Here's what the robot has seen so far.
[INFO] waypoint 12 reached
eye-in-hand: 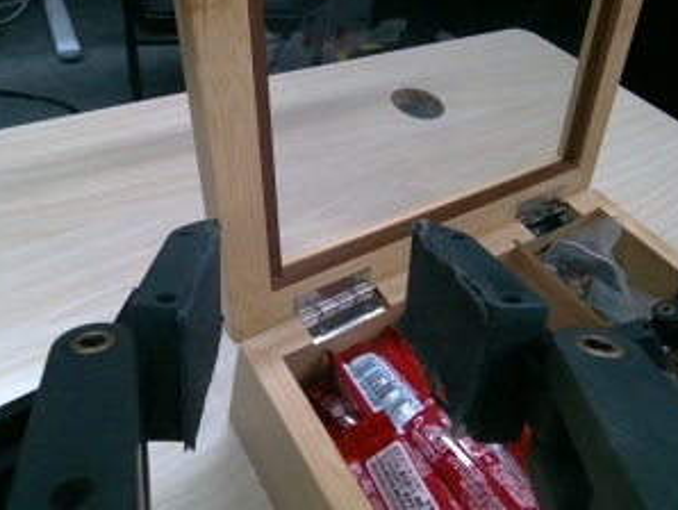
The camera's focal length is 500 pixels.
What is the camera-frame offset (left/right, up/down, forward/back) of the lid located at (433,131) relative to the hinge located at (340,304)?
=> 4.0 cm to the right; 7.3 cm up; 0.4 cm forward
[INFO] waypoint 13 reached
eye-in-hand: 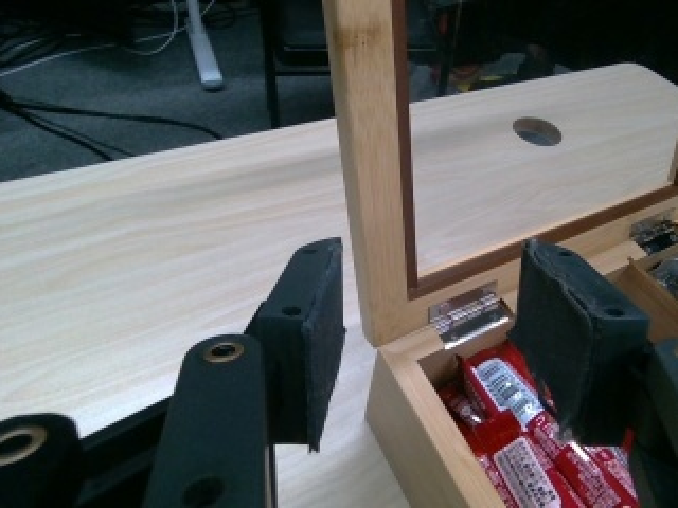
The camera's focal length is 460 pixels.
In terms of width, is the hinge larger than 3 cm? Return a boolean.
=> false
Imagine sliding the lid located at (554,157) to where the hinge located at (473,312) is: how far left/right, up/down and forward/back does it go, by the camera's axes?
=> 3.8 cm to the left; 7.2 cm down; 0.3 cm back
